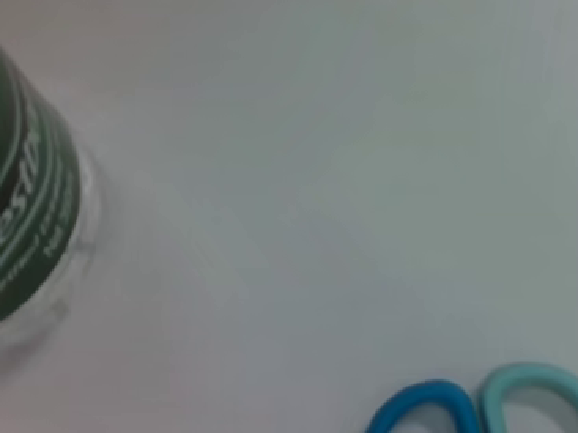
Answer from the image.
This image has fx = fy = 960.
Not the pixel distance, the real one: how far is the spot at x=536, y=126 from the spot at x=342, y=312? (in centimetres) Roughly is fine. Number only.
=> 6
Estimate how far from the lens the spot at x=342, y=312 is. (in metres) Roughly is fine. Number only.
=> 0.22
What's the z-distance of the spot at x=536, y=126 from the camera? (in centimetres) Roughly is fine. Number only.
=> 22
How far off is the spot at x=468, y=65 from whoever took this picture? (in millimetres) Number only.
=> 230
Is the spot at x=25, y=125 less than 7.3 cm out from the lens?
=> no
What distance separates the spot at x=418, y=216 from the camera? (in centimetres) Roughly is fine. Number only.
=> 22
